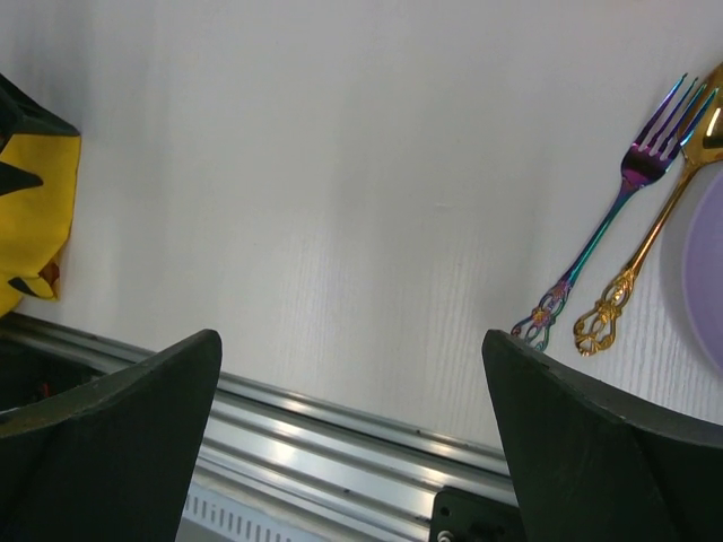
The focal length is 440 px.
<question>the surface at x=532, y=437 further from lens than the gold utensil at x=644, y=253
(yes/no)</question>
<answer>No.</answer>
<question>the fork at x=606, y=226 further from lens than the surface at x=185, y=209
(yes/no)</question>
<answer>No.</answer>
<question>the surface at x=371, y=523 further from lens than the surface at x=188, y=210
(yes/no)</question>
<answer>No.</answer>
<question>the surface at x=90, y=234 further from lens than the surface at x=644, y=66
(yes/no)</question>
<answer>Yes.</answer>
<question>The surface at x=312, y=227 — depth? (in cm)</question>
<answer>38.3cm.</answer>
